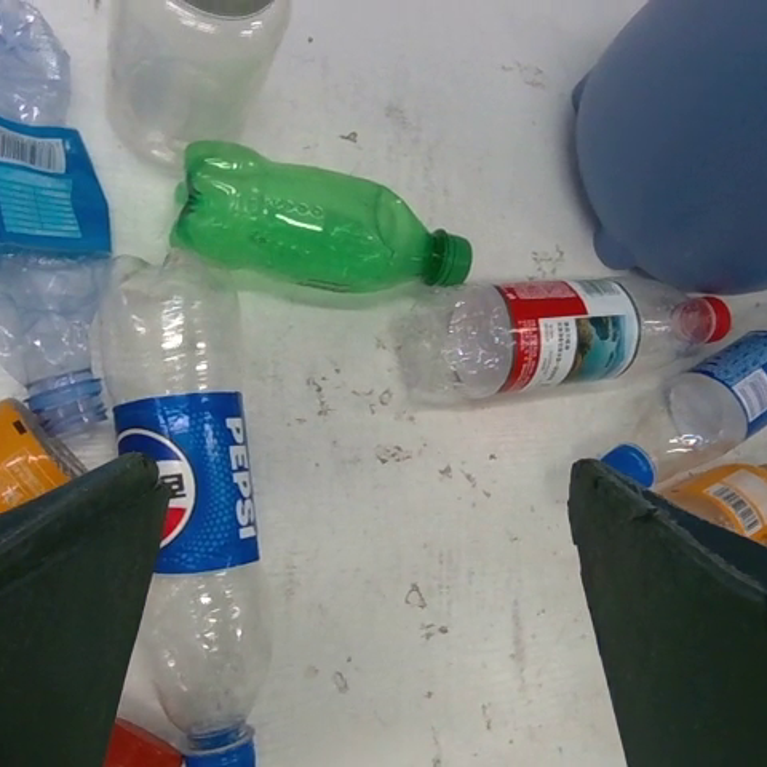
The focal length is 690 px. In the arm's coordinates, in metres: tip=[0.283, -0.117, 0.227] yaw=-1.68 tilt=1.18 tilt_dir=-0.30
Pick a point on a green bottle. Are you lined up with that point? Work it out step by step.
Green bottle: pixel (307, 224)
Where the gripper would land if lowered straight down: (215, 516)
Offset right in the image ≈ 0.033 m
Offset up in the image ≈ 0.140 m
Image right, in the arm's axes = (cos(yaw), sin(yaw)) = (cos(-1.68), sin(-1.68)) = (-0.109, -0.994)
Image up, in the arm's axes = (-sin(yaw), cos(yaw)) = (0.994, -0.109)
Move = offset right * image right + offset up * image up = 0.033 * (-0.109, -0.994) + 0.140 * (0.994, -0.109) = (0.136, -0.048) m
Goal = tip + move = (0.283, -0.117) + (0.136, -0.048) = (0.419, -0.165) m
Distance to move = sqrt(0.136^2 + (-0.048)^2) = 0.144 m
Lined up (within 0.02 m)? 0.144 >= 0.02, so no
